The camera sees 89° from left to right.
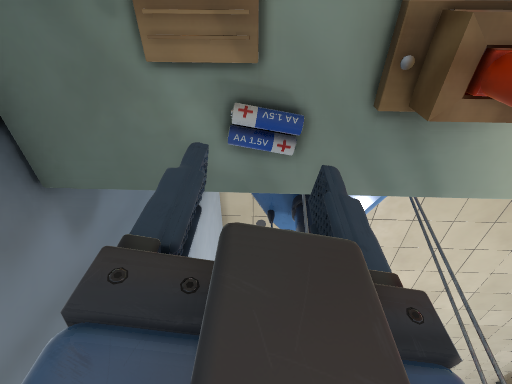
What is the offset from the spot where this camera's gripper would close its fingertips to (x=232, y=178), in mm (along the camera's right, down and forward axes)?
(-24, -1, 66)

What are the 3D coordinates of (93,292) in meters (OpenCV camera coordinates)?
(-0.038, 0.023, 0.061)

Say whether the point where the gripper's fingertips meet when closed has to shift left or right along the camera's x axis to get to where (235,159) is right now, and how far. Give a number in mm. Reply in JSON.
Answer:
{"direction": "left", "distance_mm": 20}

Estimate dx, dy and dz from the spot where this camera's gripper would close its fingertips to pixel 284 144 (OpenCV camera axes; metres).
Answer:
(0.017, -0.023, 0.030)

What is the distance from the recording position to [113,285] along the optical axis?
0.063 meters

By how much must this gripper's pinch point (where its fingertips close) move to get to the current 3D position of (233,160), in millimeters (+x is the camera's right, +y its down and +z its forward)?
(-22, -15, 55)

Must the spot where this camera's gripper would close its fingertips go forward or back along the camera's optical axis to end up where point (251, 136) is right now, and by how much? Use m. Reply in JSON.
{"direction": "forward", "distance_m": 0.028}

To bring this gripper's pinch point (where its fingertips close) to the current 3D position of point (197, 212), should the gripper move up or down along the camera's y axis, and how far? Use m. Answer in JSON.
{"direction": "down", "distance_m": 0.021}

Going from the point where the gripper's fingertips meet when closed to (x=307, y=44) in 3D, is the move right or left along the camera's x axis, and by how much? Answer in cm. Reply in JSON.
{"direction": "right", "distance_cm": 2.8}

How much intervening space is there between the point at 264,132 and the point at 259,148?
12 millimetres

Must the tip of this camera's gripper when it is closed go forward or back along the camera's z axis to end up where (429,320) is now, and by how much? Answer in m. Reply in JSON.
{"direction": "back", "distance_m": 0.087}

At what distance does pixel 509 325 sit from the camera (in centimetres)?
187.8

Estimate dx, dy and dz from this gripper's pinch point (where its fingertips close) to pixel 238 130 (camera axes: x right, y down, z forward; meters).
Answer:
(-0.016, -0.033, 0.028)

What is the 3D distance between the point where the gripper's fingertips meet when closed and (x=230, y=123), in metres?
0.058

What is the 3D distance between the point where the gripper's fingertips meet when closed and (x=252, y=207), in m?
1.138

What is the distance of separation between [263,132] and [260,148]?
1.2 centimetres

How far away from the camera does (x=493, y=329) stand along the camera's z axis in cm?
191.9

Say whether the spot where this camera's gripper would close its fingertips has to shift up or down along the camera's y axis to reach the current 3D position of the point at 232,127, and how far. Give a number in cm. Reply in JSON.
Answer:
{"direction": "up", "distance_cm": 3.5}

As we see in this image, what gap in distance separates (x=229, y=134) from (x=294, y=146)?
4.7cm

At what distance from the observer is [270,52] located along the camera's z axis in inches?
6.48
